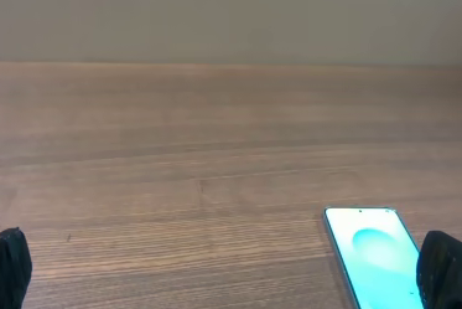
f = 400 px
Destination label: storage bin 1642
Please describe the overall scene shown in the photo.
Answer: The photo shows a mostly empty brown surface with a wood-grain pattern, with a plain greyish area beyond its far edge. A flat rectangular object with a bright, light-cyan face lies toward the lower right. Dark gripper tips are visible at the lower left and lower right edges.
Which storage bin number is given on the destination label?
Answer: Storage bin 1642
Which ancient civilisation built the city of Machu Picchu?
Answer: The Inca civilisation
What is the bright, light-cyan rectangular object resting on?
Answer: It is resting on a brown wood-grain surface.
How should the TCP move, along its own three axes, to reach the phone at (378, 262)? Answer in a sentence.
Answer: Travel 0.117 m right, 0.174 m down and 0.158 m forward.
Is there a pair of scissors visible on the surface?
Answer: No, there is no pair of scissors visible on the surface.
